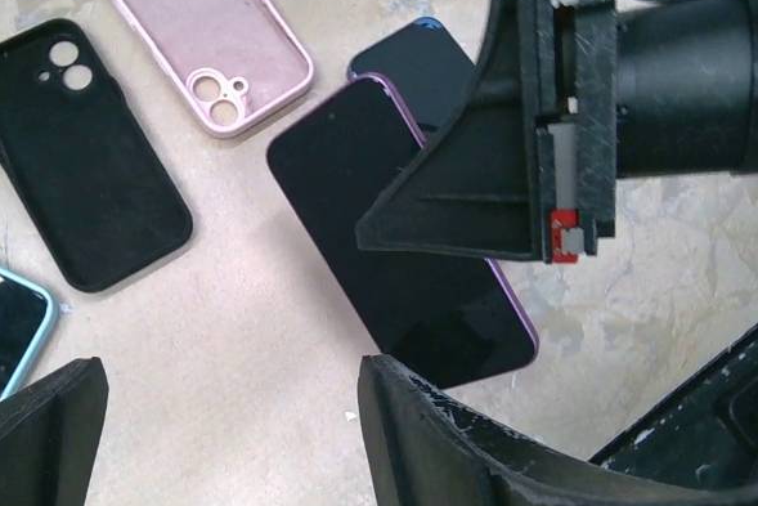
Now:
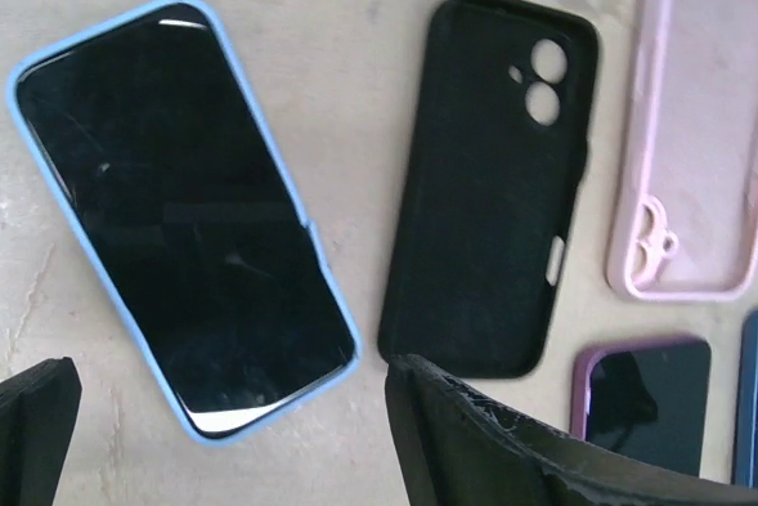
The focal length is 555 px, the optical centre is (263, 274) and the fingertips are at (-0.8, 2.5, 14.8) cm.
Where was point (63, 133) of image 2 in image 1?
out of view
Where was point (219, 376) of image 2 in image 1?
out of view
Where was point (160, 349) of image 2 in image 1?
out of view
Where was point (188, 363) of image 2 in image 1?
out of view
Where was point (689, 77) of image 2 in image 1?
out of view
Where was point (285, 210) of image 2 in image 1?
out of view
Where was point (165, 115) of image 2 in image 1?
out of view
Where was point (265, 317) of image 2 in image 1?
out of view
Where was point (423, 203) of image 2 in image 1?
[33, 185]
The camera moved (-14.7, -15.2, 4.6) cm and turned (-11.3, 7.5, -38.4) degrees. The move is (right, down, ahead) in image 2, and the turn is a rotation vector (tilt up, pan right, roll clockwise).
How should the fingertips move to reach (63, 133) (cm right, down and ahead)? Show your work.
In image 1: out of view, so can't triangulate
Estimated depth ≈ 17.7 cm
Right of the camera = (x − centre x) × depth ÷ focal length = (63 − 263) × 17.7 ÷ 555 = -6.4 cm
Down from the camera = (y − centre y) × depth ÷ focal length = (133 − 274) × 17.7 ÷ 555 = -4.5 cm
From the fingertips = (right, down, depth) − fingertips = (-6.4, -4.5, 17.7) − (-0.8, 2.5, 14.8) = (-5.6, -7.0, 2.9) cm
Between the fingers? no
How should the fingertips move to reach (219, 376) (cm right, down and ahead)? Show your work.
In image 1: out of view, so can't triangulate
Estimated depth ≈ 20.2 cm
Right of the camera = (x − centre x) × depth ÷ focal length = (219 − 263) × 20.2 ÷ 555 = -1.6 cm
Down from the camera = (y − centre y) × depth ÷ focal length = (376 − 274) × 20.2 ÷ 555 = 3.7 cm
From the fingertips = (right, down, depth) − fingertips = (-1.6, 3.7, 20.2) − (-0.8, 2.5, 14.8) = (-0.8, 1.2, 5.4) cm
Between the fingers? no
